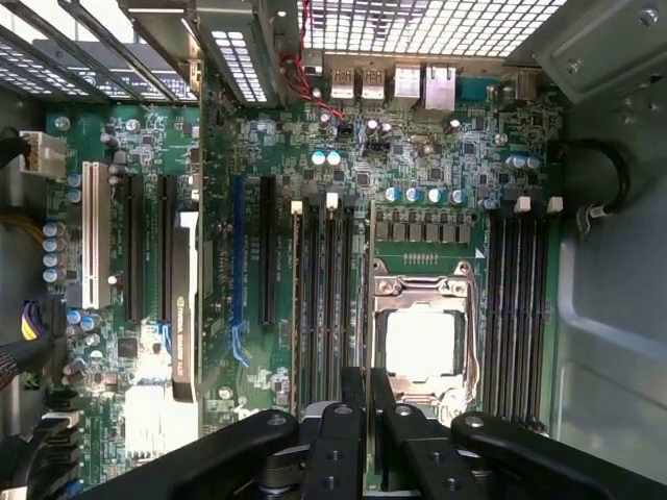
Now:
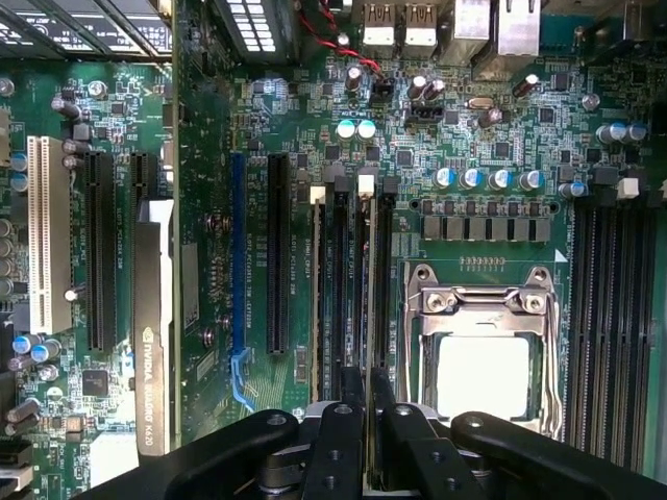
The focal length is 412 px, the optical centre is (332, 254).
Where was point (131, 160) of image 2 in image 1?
[158, 180]
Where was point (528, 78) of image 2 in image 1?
[452, 123]
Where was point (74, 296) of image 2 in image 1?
[115, 280]
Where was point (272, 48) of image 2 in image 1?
[264, 99]
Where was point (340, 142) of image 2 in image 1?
[314, 167]
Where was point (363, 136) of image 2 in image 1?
[331, 163]
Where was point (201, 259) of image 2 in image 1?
[214, 253]
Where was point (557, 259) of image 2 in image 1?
[477, 256]
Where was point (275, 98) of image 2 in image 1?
[266, 134]
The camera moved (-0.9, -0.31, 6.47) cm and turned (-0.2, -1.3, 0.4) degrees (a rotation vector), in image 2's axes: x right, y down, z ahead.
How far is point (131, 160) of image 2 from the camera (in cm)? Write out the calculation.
Same point in image 1: (158, 180)
Lens distortion: small
Corrected for the turn = (158, 180) rotated by (0.2, 1.3, -0.4) degrees = (168, 180)
Disparity in x = 168 − 131 = 37 px
Pixels from centre = 168 − 332 = -164 px
Depth = (focal length × move right − pixels from centre × move ahead) ÷ disparity = (412 × (-0.9) − (-164) × 6.47) ÷ 37 = (-370.8 − (-1061.08)) ÷ 37 = 690.28 ÷ 37 = 18.7 cm
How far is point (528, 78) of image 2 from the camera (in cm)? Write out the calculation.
Same point in image 1: (452, 123)
Lens distortion: small
Corrected for the turn = (452, 123) rotated by (0.2, 1.3, -0.4) degrees = (461, 120)
Disparity in x = 461 − 528 = -67 px
Pixels from centre = 461 − 332 = 129 px
Depth = (focal length × move right − pixels from centre × move ahead) ÷ disparity = (412 × (-0.9) − 129 × 6.47) ÷ (-67) = (-370.8 − 834.63) ÷ (-67) = -1205.43 ÷ (-67) = 18.0 cm
